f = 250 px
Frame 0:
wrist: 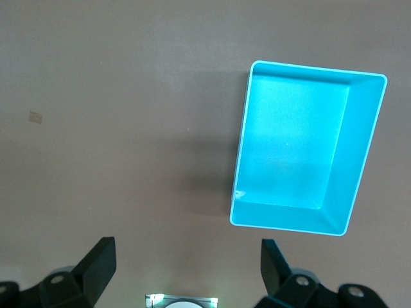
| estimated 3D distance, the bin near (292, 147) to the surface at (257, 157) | 8 cm. |
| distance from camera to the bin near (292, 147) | 57 cm. |
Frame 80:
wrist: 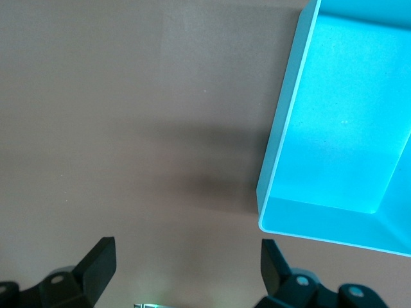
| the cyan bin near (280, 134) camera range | 32 cm. |
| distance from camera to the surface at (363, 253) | 47 cm. |
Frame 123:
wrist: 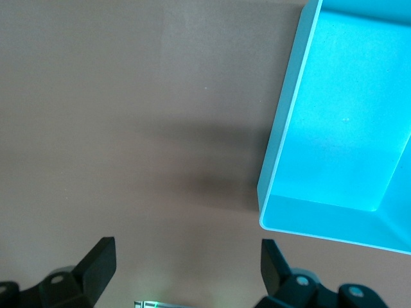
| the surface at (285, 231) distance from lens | 35 cm. |
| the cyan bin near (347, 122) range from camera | 40 cm. |
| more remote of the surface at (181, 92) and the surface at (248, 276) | The surface at (248, 276). |
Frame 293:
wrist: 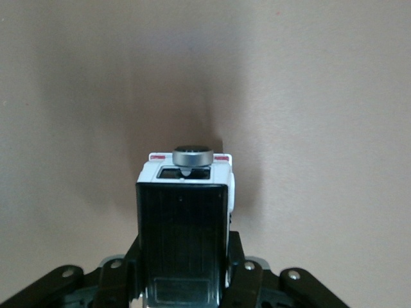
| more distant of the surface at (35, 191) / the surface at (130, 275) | The surface at (35, 191). |
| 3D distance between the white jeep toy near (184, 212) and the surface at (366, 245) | 15 cm. |
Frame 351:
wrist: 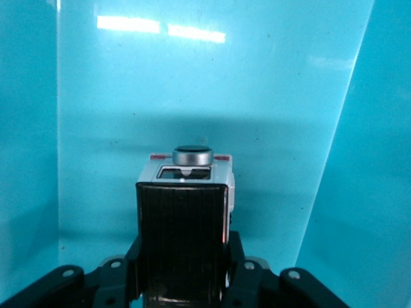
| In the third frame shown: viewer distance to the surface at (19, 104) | 41 cm. |
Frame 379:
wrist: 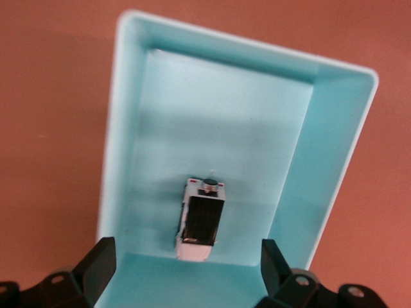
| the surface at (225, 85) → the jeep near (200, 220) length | 17 cm. |
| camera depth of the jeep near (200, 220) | 31 cm. |
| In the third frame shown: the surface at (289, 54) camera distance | 37 cm. |
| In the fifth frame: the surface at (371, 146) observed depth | 17 cm. |
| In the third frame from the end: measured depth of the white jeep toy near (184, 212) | 12 cm. |
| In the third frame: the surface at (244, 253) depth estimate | 49 cm. |
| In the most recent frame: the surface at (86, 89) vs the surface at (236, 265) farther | The surface at (236, 265). |
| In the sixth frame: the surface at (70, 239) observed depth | 36 cm. |
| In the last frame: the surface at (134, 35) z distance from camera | 23 cm. |
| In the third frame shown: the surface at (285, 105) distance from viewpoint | 34 cm. |
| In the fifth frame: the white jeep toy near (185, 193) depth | 11 cm. |
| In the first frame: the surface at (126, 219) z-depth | 63 cm. |
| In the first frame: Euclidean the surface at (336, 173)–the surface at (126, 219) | 51 cm. |
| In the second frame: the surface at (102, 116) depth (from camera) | 41 cm. |
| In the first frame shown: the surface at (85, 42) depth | 52 cm. |
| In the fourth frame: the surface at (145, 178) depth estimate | 12 cm. |
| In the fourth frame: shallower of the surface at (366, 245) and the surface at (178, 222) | The surface at (178, 222). |
